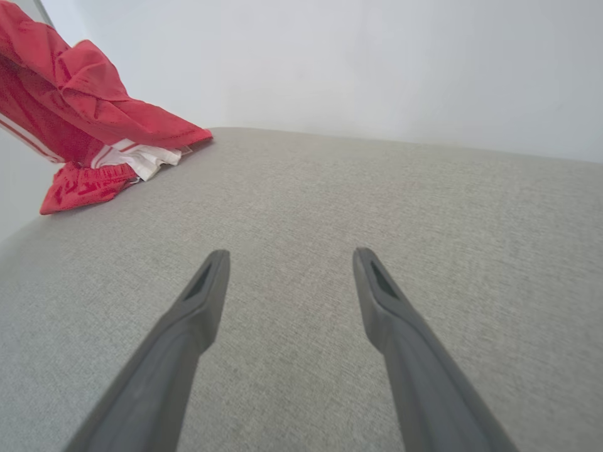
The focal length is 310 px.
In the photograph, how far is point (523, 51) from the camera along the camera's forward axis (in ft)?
1.279

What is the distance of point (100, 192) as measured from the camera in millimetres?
384

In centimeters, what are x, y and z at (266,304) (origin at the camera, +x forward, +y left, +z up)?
(20.3, 2.4, -5.3)

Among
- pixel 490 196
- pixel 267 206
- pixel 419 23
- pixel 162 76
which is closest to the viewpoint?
pixel 490 196

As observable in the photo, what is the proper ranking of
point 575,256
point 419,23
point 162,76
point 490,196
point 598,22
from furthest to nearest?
point 162,76
point 419,23
point 598,22
point 490,196
point 575,256

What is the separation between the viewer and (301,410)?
148 millimetres

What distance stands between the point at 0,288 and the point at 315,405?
0.371 metres

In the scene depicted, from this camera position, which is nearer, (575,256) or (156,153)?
(575,256)

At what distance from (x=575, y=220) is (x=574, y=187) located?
5.4 centimetres

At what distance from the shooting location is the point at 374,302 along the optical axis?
0.085 metres

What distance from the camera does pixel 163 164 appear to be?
0.451 m

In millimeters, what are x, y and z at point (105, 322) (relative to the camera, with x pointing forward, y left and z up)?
(227, 152, -75)

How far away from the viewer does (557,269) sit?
178 mm

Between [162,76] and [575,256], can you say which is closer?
[575,256]

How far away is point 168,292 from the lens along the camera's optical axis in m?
0.232

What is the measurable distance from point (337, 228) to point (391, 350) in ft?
0.572

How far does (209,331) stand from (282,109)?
0.645 metres

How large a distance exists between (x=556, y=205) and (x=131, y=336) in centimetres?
33.1

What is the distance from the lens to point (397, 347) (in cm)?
7.1

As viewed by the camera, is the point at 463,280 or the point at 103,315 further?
the point at 103,315

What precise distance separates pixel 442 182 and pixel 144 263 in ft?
0.907

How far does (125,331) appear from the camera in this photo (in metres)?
0.216

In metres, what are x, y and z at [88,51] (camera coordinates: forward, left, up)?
(0.359, 0.248, 0.204)
